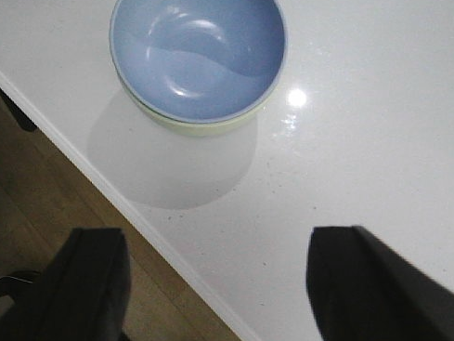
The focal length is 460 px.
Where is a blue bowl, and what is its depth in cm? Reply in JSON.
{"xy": [197, 31], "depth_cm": 39.6}
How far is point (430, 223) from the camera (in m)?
0.36
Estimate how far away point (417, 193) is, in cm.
37.4
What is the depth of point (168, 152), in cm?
38.2
